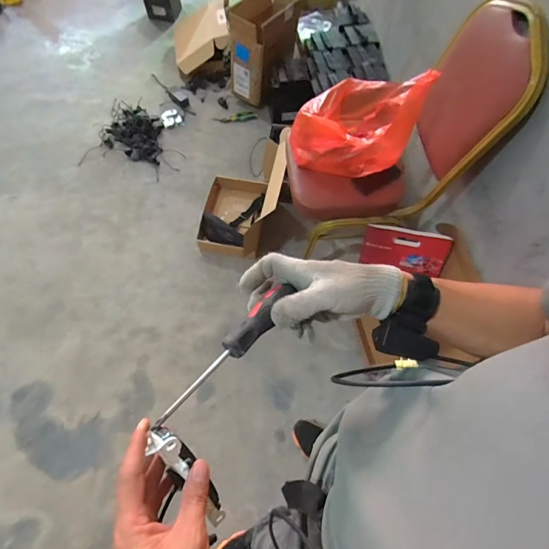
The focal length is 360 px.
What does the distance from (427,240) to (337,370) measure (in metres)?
0.601

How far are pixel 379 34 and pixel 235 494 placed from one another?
2.290 m

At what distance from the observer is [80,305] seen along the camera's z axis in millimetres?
1529

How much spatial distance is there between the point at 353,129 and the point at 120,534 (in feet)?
4.312

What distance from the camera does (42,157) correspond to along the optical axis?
175.1cm

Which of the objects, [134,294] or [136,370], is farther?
[134,294]

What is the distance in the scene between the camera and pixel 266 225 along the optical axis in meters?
1.501

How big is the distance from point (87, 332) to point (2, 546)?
715mm

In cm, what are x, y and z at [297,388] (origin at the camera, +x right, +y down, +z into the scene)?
(9.2, 45.2, 141.2)

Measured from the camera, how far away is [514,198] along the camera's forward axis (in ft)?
3.132

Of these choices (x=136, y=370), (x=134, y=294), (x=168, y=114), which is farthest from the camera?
(x=168, y=114)

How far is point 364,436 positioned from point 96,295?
146.9 centimetres

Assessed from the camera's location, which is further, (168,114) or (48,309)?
(168,114)

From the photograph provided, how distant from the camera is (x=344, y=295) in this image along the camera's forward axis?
37.5 cm

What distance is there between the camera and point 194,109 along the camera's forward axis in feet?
6.723

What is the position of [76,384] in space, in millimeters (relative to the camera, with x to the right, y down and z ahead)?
(-788, 436, 1420)

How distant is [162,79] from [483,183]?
1.877m

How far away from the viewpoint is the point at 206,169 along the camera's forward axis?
180.6 cm

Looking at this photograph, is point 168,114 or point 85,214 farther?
point 168,114

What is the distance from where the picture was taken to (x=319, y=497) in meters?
0.411

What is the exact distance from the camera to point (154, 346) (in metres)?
1.403

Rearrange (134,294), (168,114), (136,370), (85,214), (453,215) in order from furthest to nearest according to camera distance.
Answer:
(168,114) > (85,214) > (134,294) > (136,370) > (453,215)

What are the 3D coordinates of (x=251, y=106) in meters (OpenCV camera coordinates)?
(-0.129, -0.950, 2.022)
